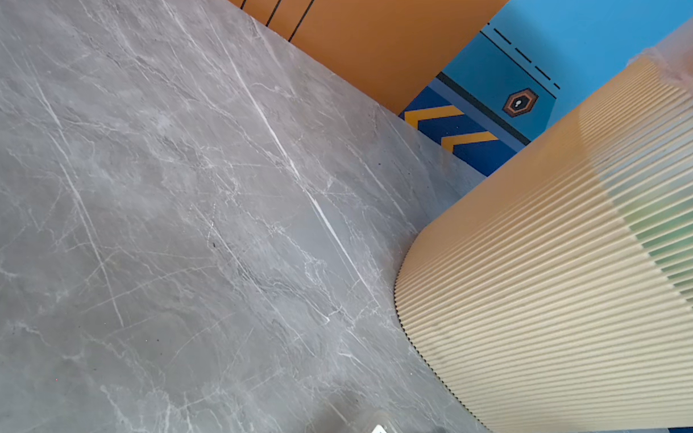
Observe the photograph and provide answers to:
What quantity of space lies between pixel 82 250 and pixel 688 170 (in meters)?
0.360

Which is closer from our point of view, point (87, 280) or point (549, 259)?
point (87, 280)

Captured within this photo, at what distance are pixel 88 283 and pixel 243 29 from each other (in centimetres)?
35.4

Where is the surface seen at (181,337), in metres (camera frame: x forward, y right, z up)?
(0.243, -0.114, -0.077)

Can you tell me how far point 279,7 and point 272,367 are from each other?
42.7 cm

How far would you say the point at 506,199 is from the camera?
0.343 meters

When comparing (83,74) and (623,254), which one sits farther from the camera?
(83,74)

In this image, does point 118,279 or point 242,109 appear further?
point 242,109

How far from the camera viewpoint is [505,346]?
331 millimetres

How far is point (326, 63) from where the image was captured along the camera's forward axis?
0.565 meters

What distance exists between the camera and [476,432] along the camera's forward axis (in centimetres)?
38.1

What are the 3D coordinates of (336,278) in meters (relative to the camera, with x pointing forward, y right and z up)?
(0.363, -0.012, -0.056)

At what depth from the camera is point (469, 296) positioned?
1.103 feet

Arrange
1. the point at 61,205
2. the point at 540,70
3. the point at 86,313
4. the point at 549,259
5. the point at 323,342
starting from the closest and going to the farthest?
the point at 86,313, the point at 61,205, the point at 549,259, the point at 323,342, the point at 540,70

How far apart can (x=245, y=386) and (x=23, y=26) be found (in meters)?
0.316

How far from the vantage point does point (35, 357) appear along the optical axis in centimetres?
18.5

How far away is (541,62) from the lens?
1.927 ft

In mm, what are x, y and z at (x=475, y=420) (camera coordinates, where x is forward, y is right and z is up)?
(389, 125, -191)

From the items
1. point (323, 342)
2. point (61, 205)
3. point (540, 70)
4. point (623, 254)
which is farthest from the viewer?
point (540, 70)

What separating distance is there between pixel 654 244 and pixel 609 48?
426mm

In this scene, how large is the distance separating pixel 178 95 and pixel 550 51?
1.618 ft

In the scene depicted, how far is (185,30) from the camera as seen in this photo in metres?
0.400

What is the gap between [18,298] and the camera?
0.193 m
